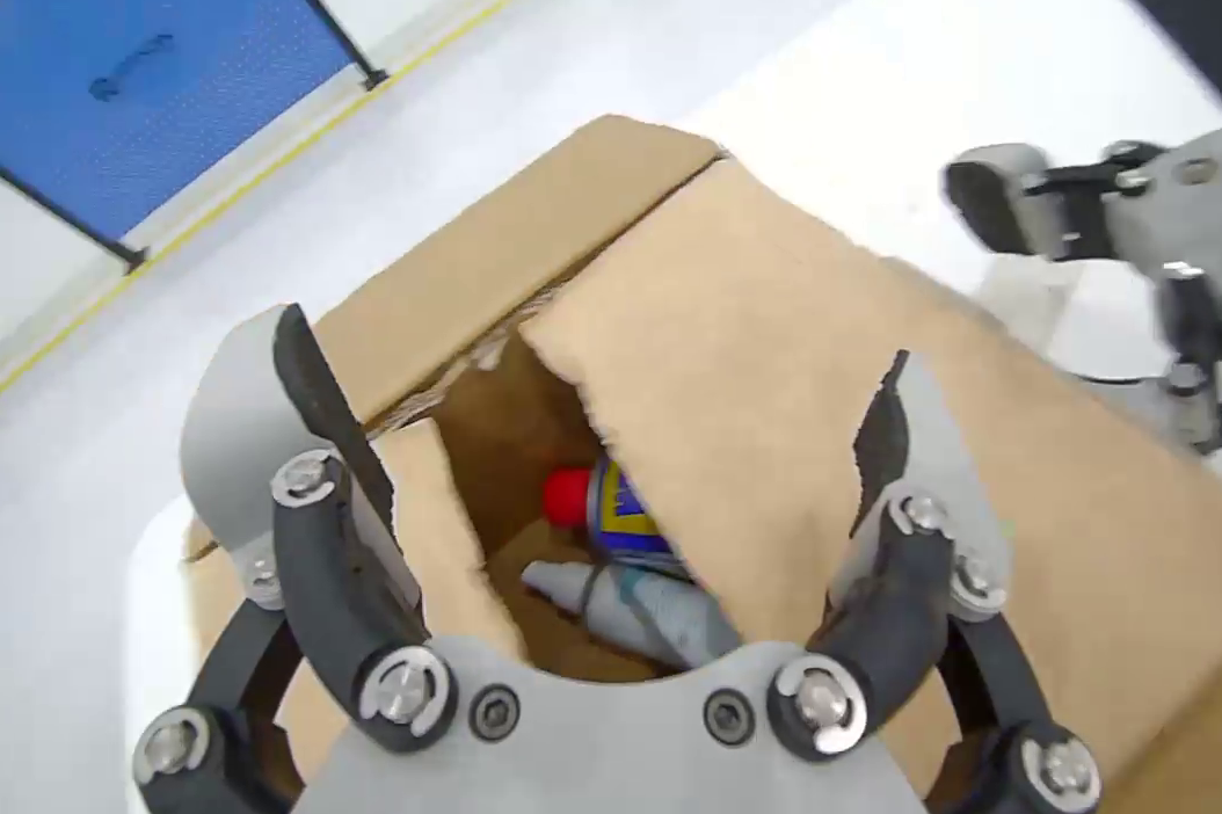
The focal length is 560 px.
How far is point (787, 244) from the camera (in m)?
0.217
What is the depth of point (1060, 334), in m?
0.310
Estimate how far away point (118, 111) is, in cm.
216.5
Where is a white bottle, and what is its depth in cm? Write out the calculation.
Position in the image: (664, 619)
Opposite edges: (617, 645), (645, 571)
Apparent span = √((645 - 617)² + (645 - 571)²) = 79 px
Real span ≈ 3.7 cm
Distance from the camera = focal length · real span / apparent span = 560 · 3.7 / 79 = 26.2 cm
